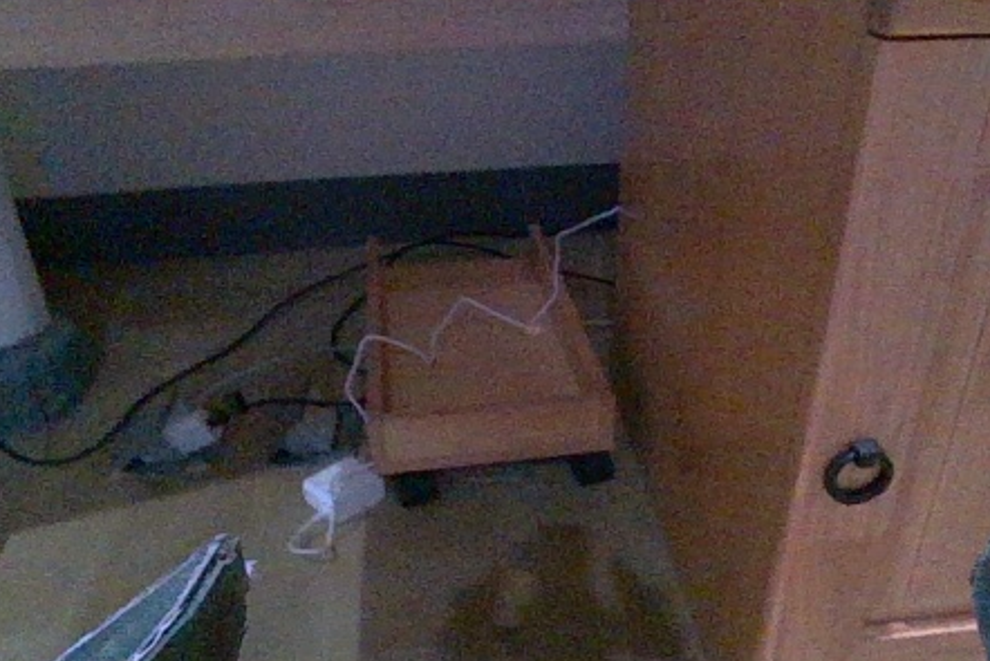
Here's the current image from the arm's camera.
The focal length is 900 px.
Q: I want to know how far the small dark knob located at column 865, row 451 is from the small wheeled wooden stand located at column 536, row 377. Report lengths in inches.
A: 21.6 inches
Q: Estimate the distance from the camera to the small wheeled wooden stand located at column 536, row 377. Report lengths in inches.
A: 39.8 inches
Q: How wide is the small dark knob where the fingers would close on it in inches?
A: 1.5 inches
